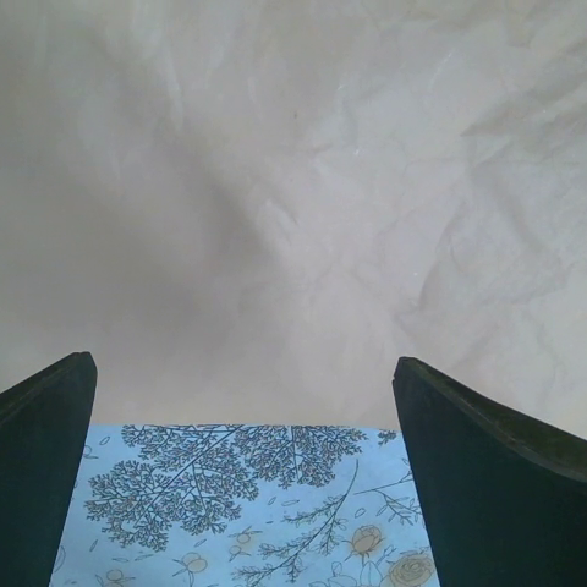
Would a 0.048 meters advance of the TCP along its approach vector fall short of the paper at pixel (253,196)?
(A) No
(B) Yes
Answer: (B)
